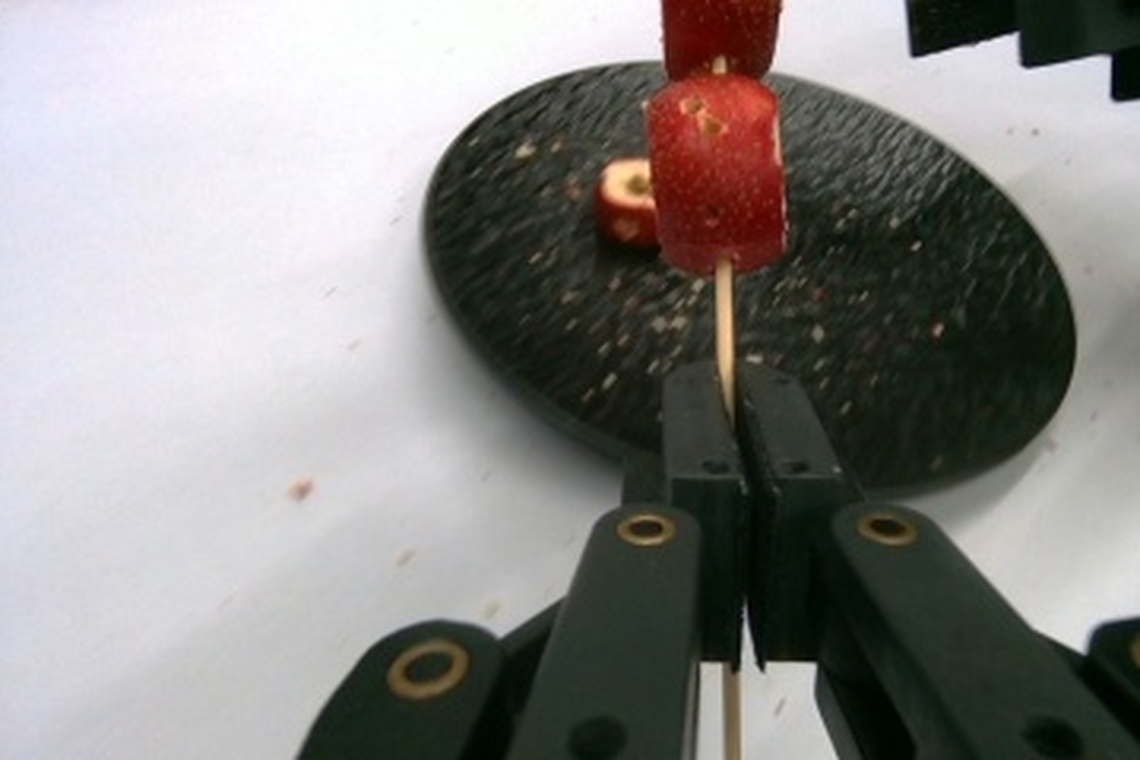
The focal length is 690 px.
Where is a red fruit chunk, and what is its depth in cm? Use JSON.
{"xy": [717, 178], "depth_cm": 8.6}
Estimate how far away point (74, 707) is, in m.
0.132
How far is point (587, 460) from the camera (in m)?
0.183
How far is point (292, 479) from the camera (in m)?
0.168
